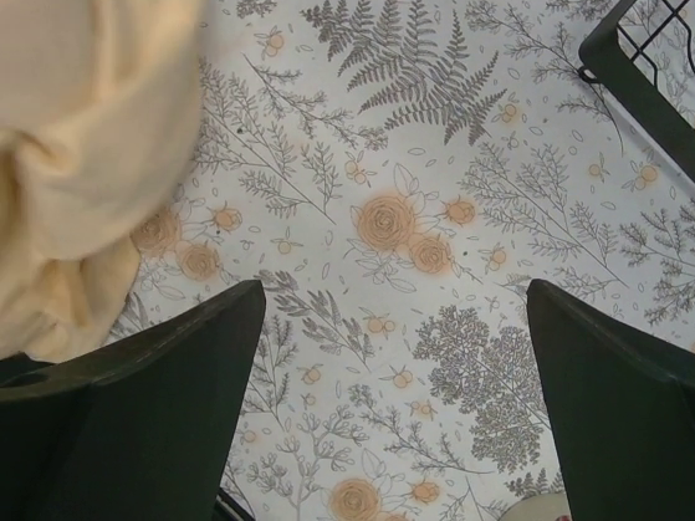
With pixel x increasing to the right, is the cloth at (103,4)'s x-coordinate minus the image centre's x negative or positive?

negative

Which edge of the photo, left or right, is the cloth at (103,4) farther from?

right

